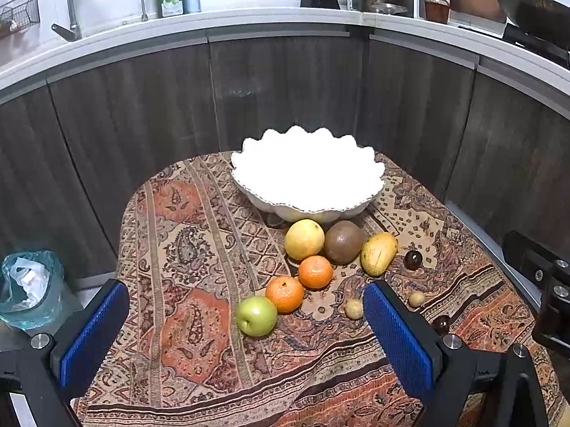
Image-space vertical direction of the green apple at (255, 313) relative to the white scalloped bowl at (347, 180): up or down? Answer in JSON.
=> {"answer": "down"}
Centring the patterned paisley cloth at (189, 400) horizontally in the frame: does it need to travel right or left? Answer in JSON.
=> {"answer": "right"}
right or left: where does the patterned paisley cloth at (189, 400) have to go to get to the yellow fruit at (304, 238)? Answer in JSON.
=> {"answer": "right"}
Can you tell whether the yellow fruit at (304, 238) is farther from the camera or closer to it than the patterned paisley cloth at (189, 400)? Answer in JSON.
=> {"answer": "farther"}
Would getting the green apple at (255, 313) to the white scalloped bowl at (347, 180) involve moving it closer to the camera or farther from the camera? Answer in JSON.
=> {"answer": "farther"}
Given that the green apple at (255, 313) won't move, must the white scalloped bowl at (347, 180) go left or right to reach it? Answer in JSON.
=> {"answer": "left"}
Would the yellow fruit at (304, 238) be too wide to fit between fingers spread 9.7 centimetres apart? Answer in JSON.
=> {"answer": false}
